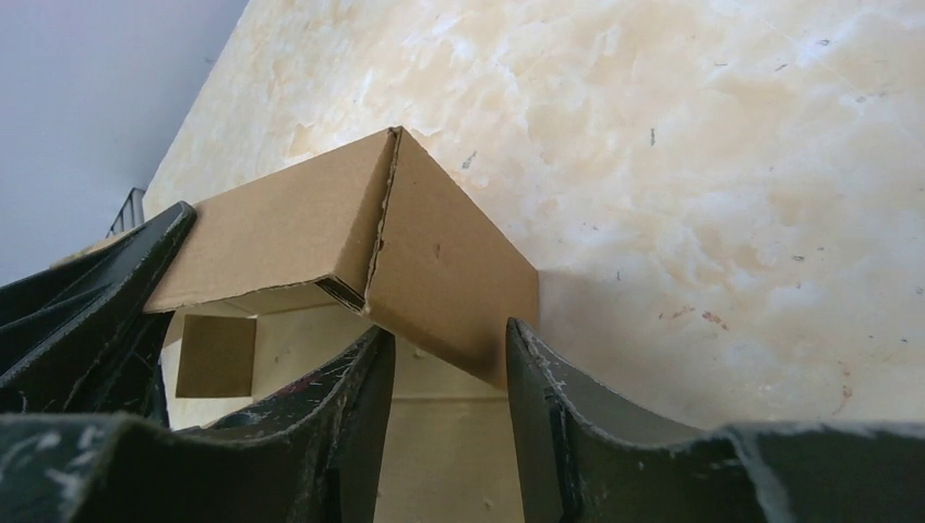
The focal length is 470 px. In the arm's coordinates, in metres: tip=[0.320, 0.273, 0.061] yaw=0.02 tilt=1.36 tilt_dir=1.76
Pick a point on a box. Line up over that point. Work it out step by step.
Box: at (284, 230)
Where the gripper would land: (450, 329)
Gap right in the image ≈ -0.016 m
Gap up in the image ≈ 0.017 m
Image right, in the arm's axes = (cos(yaw), sin(yaw)) = (cos(0.02), sin(0.02)) = (1.000, 0.020)
Image up, in the arm's axes = (-sin(yaw), cos(yaw)) = (-0.020, 1.000)
Move = gap right × image right + gap up × image up = -0.016 × (1.000, 0.020) + 0.017 × (-0.020, 1.000) = (-0.016, 0.017) m
Target = tip + move = (0.320, 0.273) + (-0.016, 0.017) = (0.304, 0.290) m
Distance to move = √((-0.016)² + 0.017²) = 0.023 m
Already lined up (within 0.02 m)? 0.023 ≥ 0.02, so no
